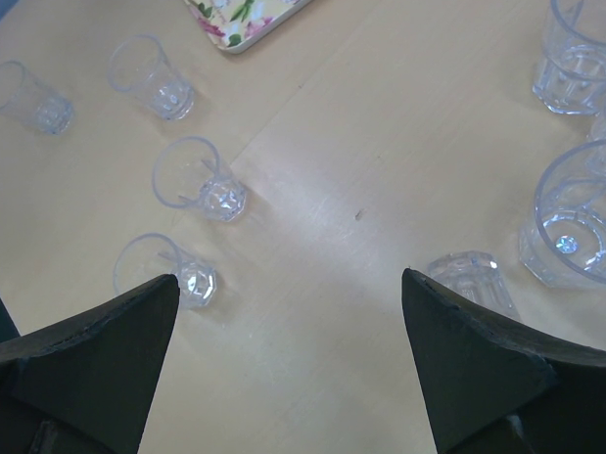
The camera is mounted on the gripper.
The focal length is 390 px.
point (185, 222) depth from viewpoint	0.391 m
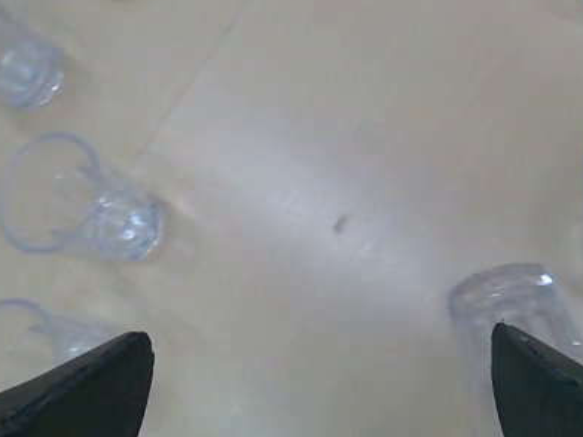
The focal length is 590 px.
point (475, 367) depth from viewpoint	0.281 m
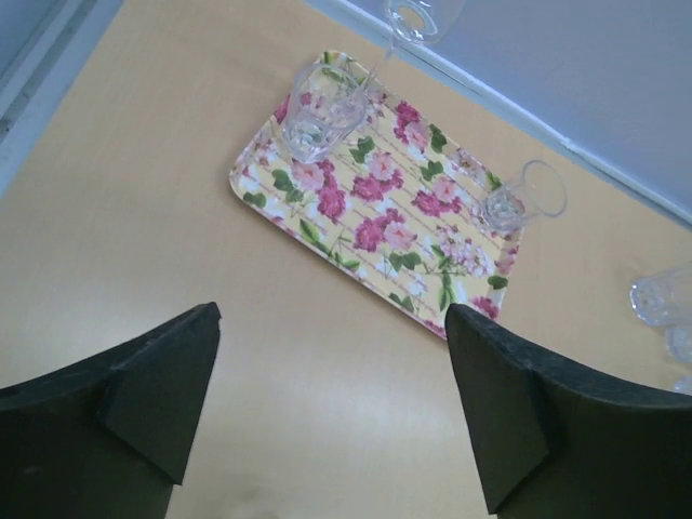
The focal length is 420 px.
point (175, 357) depth from viewpoint	0.113 m
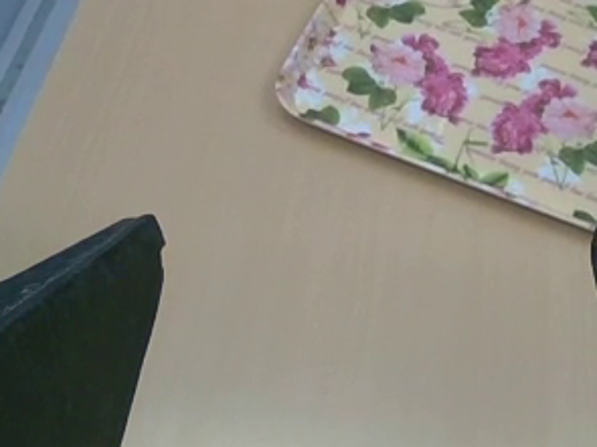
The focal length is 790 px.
point (488, 144) depth from viewpoint	0.442 m
